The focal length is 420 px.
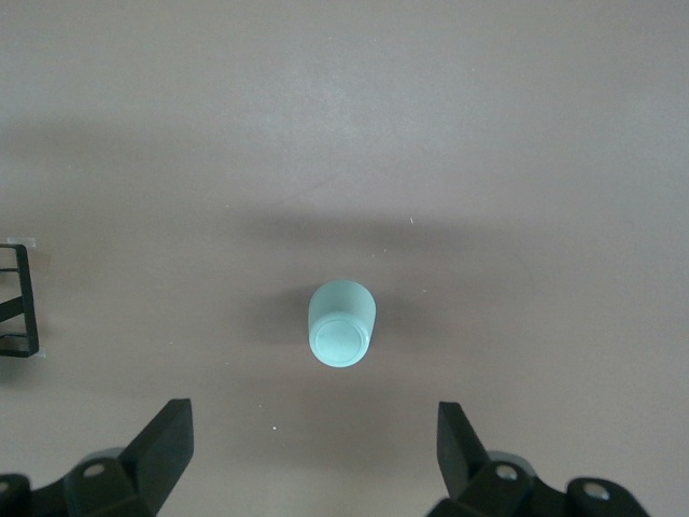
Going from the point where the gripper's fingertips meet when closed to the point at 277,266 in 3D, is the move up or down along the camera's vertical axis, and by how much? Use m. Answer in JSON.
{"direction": "up", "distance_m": 0.053}

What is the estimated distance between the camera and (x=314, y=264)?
459mm

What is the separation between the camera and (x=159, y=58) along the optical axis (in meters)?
0.415

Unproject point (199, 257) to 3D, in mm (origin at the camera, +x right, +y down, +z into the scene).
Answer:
(-163, -2, 461)

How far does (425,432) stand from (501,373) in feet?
0.381

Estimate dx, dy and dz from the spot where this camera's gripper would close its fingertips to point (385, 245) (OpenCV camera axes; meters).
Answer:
(0.053, -0.076, 0.289)

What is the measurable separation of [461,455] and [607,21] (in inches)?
18.00

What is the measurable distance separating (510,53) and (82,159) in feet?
1.491

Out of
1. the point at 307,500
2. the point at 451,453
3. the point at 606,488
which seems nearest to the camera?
the point at 606,488

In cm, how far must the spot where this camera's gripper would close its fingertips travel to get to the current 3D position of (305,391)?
34.7

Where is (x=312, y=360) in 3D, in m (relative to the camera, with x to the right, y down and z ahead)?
(-0.040, 0.117, 0.486)

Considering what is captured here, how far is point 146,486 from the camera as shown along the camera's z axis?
0.117 meters

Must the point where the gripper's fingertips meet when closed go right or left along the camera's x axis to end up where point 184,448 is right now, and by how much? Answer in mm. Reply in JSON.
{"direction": "left", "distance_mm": 46}

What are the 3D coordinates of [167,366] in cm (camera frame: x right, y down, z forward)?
(-21.3, 12.6, 49.2)

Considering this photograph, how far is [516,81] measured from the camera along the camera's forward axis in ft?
1.352

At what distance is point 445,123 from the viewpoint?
423mm

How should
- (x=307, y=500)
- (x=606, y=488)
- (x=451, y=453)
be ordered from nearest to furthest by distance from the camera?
(x=606, y=488), (x=451, y=453), (x=307, y=500)

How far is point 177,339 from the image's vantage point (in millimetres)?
483

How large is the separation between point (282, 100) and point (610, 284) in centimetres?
40.6

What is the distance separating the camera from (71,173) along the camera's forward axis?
1.453 feet

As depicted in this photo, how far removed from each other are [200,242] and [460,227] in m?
0.282

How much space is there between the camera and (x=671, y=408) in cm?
49.0

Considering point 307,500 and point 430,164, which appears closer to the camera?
point 430,164

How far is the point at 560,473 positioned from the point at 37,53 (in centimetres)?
75.3

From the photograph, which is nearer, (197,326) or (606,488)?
(606,488)

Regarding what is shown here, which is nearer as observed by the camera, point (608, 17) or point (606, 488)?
point (606, 488)

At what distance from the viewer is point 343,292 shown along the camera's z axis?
435 mm
